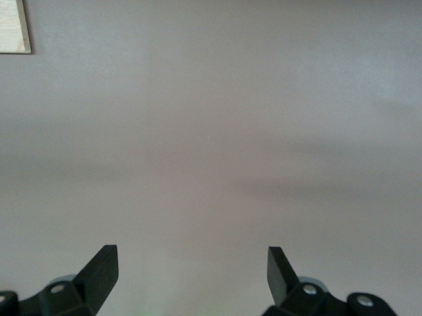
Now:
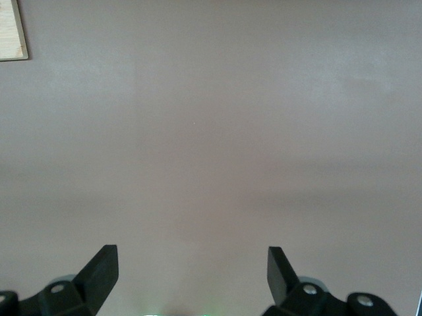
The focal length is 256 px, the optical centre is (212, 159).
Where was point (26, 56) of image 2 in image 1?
[28, 51]
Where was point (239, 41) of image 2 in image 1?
[264, 49]
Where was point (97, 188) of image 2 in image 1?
[100, 195]
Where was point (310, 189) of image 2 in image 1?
[323, 211]
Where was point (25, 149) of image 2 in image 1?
[25, 149]
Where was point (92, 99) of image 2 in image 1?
[99, 101]
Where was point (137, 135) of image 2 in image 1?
[146, 144]
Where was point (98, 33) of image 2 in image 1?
[109, 30]
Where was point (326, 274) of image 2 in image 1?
hidden
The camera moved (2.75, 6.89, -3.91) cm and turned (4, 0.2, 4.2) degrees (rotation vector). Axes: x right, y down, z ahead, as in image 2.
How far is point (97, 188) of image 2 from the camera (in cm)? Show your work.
Same point in image 1: (100, 195)
Lens distortion: small
With the camera's turn undone = (100, 195) rotated by (-4, -0.2, -4.2) degrees = (101, 222)
Shift in y = 222 - 188 = 34 px
Pixels from centre = 222 - 159 = 63 px
Depth = (focal length * move down - pixels from centre * move ahead) / shift = (256 * 6.89 - 63 * (-3.91)) / 34 = (1763.84 - (-246.33)) / 34 = 2010.17 / 34 = 59.1 cm
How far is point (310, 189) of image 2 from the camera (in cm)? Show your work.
Same point in image 1: (323, 211)
Lens distortion: small
With the camera's turn undone = (323, 211) rotated by (-4, -0.2, -4.2) degrees = (328, 221)
Shift in y = 221 - 189 = 32 px
Pixels from centre = 221 - 159 = 62 px
Depth = (focal length * move down - pixels from centre * move ahead) / shift = (256 * 6.89 - 62 * (-3.91)) / 32 = (1763.84 - (-242.42)) / 32 = 2006.26 / 32 = 62.7 cm
